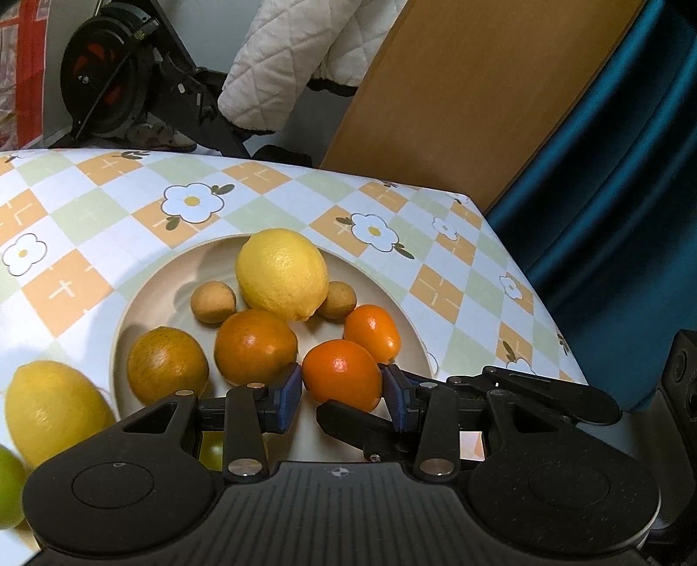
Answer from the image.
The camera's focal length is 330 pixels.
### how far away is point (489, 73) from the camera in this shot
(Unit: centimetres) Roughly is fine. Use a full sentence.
In this image, the depth of point (489, 73) is roughly 37 centimetres.

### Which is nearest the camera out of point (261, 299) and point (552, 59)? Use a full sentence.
From the camera's viewpoint, the closer of point (261, 299) and point (552, 59) is point (261, 299).

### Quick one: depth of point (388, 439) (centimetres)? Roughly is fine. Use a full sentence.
Point (388, 439) has a depth from the camera of 12 centimetres.

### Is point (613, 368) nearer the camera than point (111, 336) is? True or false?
False.

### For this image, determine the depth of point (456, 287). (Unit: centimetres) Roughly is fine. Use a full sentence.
Relative to the camera, point (456, 287) sits at a depth of 33 centimetres.

